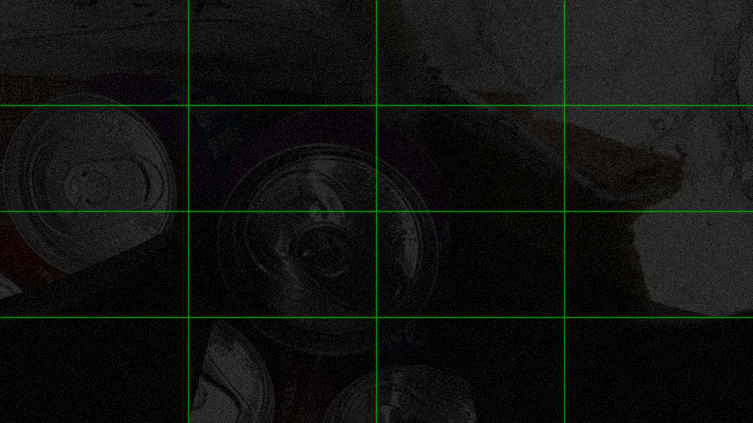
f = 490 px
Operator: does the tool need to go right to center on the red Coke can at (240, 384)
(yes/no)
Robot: no
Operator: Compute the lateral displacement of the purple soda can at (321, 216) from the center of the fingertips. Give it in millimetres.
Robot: left: 3
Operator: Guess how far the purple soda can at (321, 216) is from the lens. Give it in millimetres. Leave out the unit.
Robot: 115
